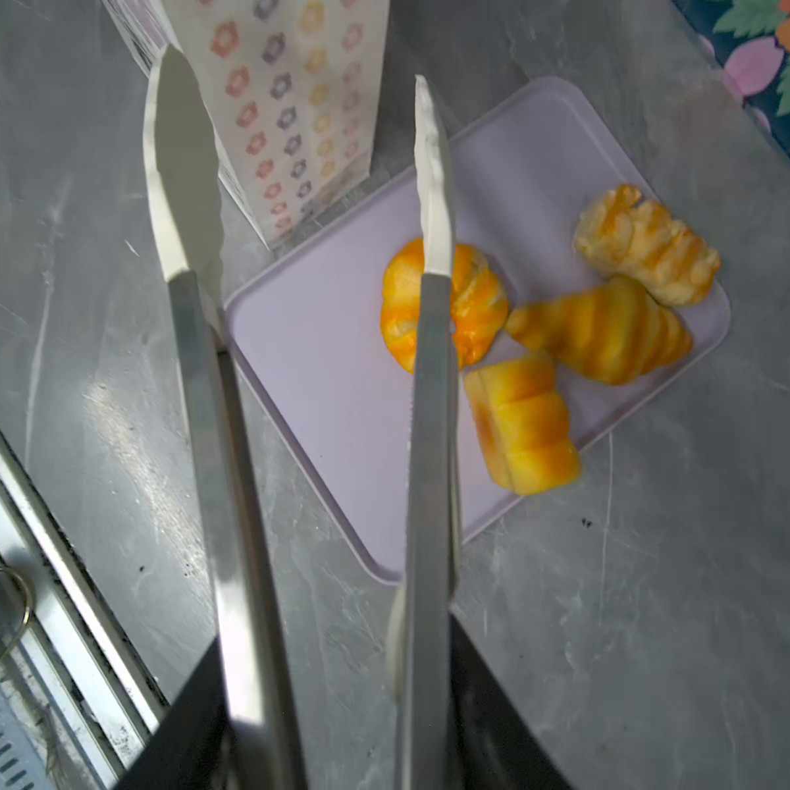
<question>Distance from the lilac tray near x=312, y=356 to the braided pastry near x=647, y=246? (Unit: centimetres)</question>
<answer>Around 28.0 cm, point to point.</answer>
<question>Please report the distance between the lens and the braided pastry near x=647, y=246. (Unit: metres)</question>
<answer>It's about 0.353 m away.</answer>
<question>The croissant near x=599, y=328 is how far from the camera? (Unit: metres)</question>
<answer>Estimated at 0.348 m.</answer>
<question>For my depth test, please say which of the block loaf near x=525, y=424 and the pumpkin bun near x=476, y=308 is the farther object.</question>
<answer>The pumpkin bun is farther.</answer>
